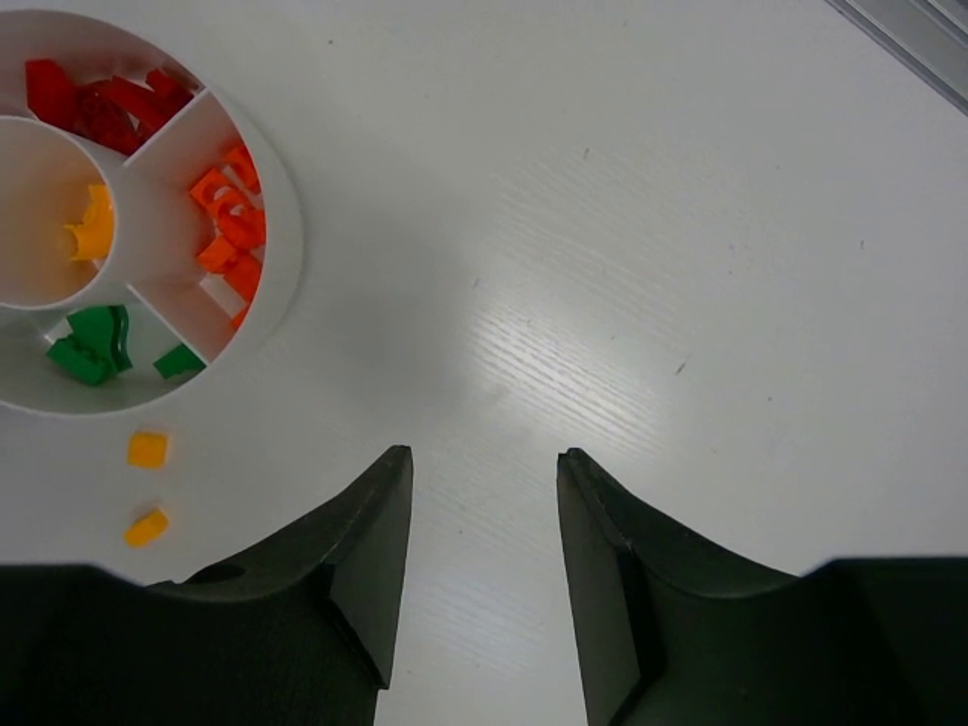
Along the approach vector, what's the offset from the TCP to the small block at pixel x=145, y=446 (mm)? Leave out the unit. 96
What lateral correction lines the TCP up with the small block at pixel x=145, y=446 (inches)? 7.2 to the left
